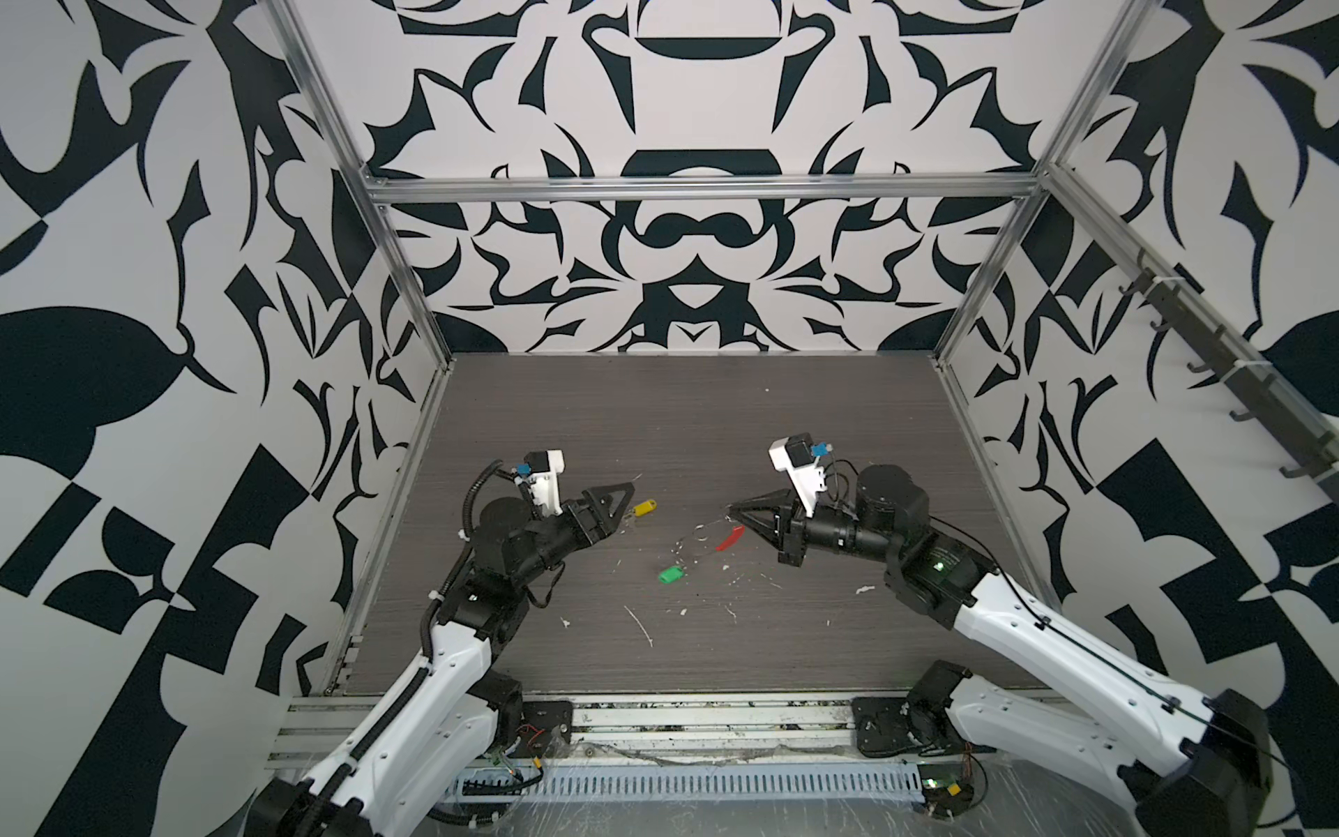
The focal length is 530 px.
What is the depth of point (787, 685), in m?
0.793
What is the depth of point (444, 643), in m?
0.545
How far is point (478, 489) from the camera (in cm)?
56.6
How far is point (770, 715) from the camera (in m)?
0.766
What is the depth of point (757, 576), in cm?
90.1
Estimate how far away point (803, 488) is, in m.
0.619
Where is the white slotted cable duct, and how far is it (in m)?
(805, 782), 0.714 m
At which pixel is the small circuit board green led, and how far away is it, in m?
(948, 789), 0.711 m
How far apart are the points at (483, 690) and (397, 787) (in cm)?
15.0
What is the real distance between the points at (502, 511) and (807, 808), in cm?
55.8
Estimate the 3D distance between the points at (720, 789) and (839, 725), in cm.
19.2
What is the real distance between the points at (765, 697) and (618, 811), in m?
0.247
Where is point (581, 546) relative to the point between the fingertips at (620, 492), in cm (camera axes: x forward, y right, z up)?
-7.1, -4.5, -6.1
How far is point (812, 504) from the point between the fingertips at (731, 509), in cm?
10.5
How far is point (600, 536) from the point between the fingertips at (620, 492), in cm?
10.7
